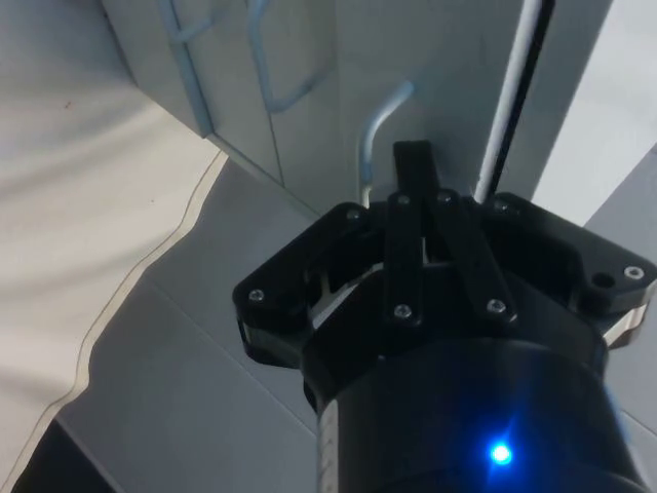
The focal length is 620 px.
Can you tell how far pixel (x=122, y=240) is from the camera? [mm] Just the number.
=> 616
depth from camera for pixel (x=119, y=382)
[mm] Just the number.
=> 1426
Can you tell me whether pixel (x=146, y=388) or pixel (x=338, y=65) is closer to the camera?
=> pixel (x=338, y=65)
